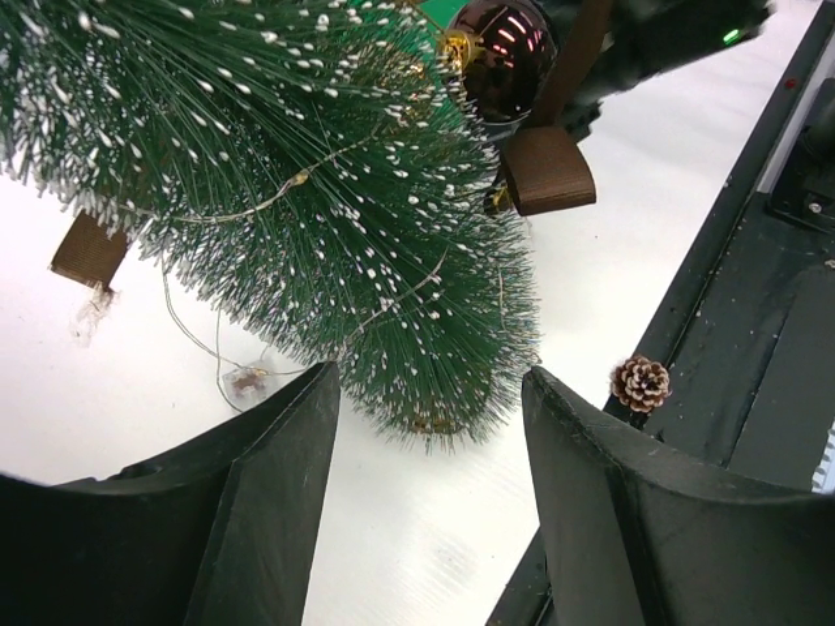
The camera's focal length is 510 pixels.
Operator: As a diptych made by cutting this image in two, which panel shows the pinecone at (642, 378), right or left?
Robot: Right.
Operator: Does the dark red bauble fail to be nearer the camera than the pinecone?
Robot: No.
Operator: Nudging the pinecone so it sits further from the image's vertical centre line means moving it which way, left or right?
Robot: Right.
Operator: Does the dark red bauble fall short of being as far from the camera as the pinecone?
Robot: Yes.
